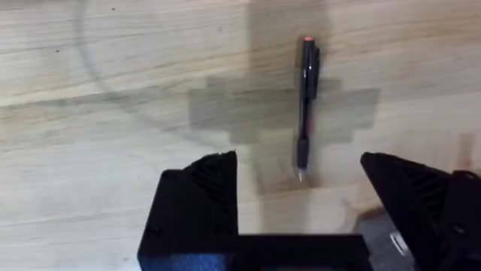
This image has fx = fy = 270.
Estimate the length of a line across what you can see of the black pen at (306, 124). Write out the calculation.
Actual size ~ 14.7 cm
Opposite edges: (303, 178), (312, 37)
Size in the image = sqrt((312 - 303)**2 + (178 - 37)**2) = 141 px
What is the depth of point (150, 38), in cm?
24.0
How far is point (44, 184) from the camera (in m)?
0.298
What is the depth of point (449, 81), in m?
0.263
